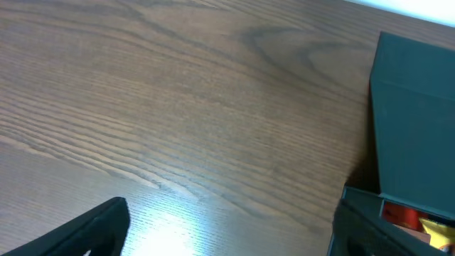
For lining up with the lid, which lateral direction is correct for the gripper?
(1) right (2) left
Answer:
(1)
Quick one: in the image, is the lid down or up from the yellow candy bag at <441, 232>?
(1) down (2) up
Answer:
(2)
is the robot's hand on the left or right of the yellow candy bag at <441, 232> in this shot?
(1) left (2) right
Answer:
(1)
